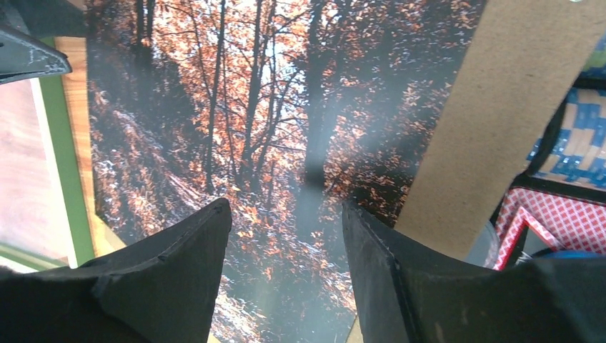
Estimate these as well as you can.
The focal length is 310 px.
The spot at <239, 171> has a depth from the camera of 19.3 centimeters.
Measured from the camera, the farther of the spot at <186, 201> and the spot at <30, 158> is the spot at <30, 158>.
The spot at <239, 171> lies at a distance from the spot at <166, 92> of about 8.6 centimeters.
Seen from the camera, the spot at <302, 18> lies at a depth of 14.5 centimeters.
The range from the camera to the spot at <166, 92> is 22.1 centimeters.
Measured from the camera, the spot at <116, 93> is 26.1 centimeters away.
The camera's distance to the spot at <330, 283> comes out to 16.6 centimeters.
